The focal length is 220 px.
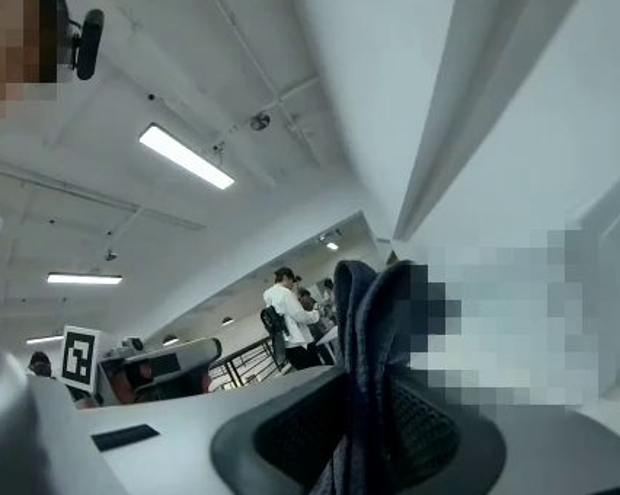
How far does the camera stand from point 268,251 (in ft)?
12.19

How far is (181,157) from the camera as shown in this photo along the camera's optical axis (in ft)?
6.47

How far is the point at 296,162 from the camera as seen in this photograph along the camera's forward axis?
3.51 m

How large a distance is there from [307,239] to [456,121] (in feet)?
9.69

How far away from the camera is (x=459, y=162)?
2.692ft

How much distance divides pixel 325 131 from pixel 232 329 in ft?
22.31

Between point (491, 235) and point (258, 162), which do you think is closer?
point (491, 235)

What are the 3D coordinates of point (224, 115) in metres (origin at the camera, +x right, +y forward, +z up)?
(-0.986, 2.265, 1.425)

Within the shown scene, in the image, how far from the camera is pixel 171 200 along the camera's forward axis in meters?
3.19

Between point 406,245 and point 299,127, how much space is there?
2.15 metres

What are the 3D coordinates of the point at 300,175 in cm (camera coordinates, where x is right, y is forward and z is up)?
(-18.4, 372.0, 121.7)

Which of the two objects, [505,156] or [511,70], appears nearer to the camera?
[511,70]

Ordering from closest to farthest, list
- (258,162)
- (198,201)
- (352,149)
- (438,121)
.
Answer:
(438,121) → (352,149) → (258,162) → (198,201)

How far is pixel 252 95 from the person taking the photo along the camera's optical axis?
2151mm

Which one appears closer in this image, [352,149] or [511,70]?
[511,70]

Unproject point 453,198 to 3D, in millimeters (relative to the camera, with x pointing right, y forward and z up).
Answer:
(786, 1046, 286)

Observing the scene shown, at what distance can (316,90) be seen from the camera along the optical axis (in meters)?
2.13

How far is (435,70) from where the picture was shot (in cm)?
44.6

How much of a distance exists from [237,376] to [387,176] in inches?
163.78

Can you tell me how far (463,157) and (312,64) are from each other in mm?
1856

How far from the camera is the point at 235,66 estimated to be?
177.9 centimetres

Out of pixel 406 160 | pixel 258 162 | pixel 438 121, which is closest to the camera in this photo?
pixel 438 121

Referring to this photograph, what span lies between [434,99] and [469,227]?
0.78 meters
